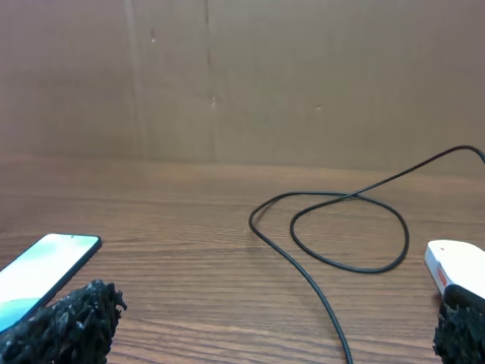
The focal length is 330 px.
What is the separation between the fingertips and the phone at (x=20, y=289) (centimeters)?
I estimate 36.0 centimeters.

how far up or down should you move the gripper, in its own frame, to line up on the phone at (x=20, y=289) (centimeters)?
It's 16.6 centimeters down.

